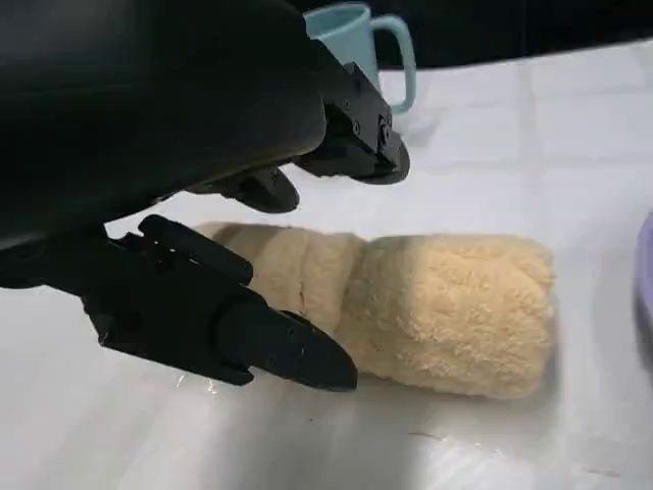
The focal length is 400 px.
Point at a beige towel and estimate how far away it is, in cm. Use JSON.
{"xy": [443, 313], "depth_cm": 13.9}
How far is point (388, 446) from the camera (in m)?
0.16
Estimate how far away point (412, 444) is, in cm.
15.5
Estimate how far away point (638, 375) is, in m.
0.15
